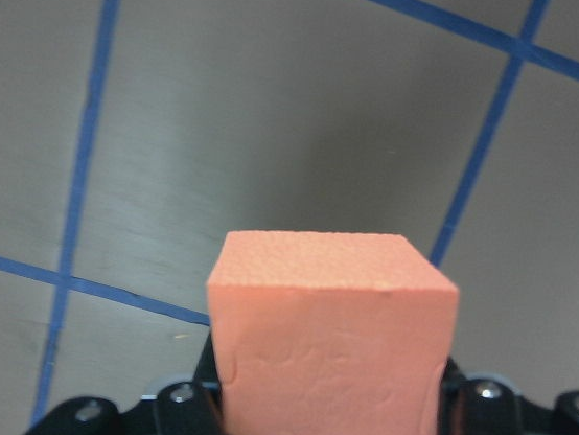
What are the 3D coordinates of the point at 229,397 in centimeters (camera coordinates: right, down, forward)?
(-1.5, 4.5, 12.2)

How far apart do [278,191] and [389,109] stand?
86mm

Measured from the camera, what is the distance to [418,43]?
29.3cm

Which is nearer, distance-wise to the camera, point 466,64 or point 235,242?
point 235,242

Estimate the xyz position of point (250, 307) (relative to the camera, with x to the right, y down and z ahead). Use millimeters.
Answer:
(-9, 22, 117)

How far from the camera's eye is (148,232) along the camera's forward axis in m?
0.326

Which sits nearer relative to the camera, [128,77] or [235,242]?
[235,242]

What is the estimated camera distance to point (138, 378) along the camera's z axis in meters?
0.359

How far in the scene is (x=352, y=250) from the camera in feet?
0.487

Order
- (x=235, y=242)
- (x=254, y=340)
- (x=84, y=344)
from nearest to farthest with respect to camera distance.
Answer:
(x=254, y=340) < (x=235, y=242) < (x=84, y=344)

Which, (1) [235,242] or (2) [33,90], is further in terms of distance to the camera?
(2) [33,90]

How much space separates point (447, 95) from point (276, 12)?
0.115 meters

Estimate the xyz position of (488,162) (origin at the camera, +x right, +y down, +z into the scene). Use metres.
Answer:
(0.127, -0.035, 0.315)

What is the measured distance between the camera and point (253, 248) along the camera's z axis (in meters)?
0.147

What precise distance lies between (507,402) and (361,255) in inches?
2.12

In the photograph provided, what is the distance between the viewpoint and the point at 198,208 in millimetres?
322

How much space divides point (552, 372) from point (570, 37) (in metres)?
0.234

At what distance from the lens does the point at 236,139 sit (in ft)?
1.013

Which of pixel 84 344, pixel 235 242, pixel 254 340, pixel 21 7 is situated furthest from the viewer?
pixel 84 344

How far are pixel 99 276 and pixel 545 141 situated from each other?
0.306 meters

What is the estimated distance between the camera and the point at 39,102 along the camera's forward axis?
0.987ft

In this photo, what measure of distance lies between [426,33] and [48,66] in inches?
8.96

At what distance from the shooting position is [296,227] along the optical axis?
327 millimetres
